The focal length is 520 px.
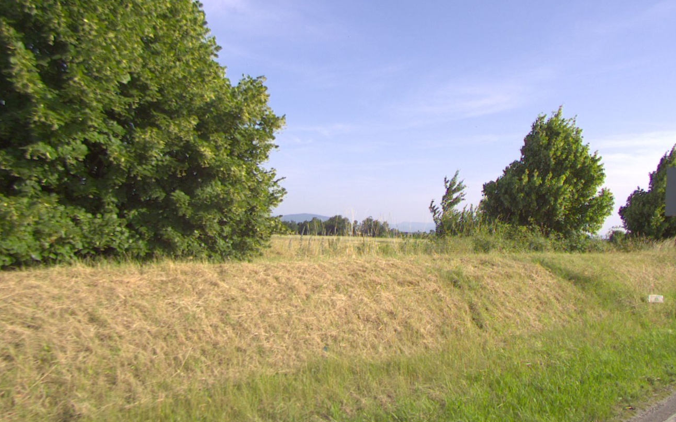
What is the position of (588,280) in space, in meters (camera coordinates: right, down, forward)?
(4.88, 1.32, 10.18)

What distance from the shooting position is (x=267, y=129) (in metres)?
6.35

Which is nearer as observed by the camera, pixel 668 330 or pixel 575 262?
pixel 668 330

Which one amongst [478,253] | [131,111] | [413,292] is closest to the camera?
[131,111]

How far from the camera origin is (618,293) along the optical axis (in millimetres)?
10307

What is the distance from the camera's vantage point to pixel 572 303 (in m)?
8.82

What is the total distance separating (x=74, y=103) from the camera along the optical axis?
16.2 ft

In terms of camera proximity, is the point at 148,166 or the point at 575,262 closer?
the point at 148,166

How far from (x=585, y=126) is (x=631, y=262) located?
5.56 m

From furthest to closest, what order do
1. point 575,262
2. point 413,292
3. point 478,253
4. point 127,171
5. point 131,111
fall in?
point 575,262 → point 478,253 → point 413,292 → point 131,111 → point 127,171

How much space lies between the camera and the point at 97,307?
162 inches

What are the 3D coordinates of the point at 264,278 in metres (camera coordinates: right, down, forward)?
(-0.84, 0.74, 5.78)

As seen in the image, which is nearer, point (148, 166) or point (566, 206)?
point (148, 166)

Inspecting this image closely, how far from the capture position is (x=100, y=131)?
5560 mm

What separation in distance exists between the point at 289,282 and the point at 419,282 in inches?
85.0

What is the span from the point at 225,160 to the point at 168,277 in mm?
1447

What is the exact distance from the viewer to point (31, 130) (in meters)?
4.93

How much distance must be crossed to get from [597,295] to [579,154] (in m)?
8.02

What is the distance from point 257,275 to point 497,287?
13.5 ft

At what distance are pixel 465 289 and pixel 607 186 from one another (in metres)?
12.0

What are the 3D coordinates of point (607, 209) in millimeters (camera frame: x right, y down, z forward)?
(8647, -14, 16997)

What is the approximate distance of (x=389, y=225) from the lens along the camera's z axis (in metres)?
11.5

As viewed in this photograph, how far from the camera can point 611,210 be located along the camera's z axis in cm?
1719
